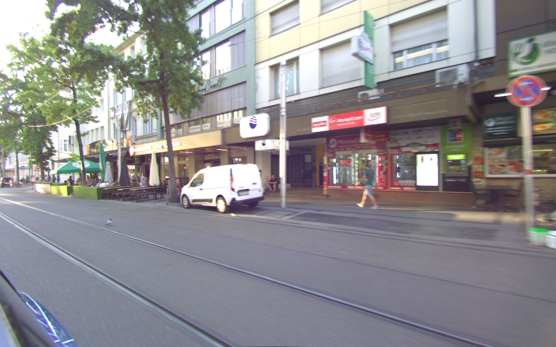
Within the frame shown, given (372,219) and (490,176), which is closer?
(372,219)

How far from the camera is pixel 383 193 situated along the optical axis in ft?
40.5

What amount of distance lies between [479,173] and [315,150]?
9.10 m

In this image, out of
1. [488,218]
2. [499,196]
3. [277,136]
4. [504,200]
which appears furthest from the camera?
[277,136]

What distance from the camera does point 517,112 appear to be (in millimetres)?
8997

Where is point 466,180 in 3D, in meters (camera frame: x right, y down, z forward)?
(6.93, 0.29, 10.40)

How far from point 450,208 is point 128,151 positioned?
74.7 ft

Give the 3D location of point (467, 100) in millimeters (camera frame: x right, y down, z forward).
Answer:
(5555, -1997, 8270)

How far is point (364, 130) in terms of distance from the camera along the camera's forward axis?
10885mm

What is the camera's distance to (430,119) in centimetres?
1076

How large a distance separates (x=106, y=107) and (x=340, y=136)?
29.4 metres

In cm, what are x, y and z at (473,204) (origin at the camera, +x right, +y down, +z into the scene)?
(699, 107, 1009)

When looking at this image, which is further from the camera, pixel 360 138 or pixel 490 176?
pixel 360 138

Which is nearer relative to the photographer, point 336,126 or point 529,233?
point 529,233

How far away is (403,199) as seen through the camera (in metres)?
11.8

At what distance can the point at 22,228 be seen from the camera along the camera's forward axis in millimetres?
8837

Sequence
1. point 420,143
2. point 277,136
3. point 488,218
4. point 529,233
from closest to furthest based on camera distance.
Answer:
point 529,233 → point 488,218 → point 420,143 → point 277,136

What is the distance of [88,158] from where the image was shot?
30888mm

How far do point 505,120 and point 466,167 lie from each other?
1.92 m

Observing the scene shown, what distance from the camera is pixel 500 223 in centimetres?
730

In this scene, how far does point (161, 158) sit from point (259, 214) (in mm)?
17116

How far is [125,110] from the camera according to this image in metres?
29.1

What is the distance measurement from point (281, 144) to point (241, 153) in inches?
185
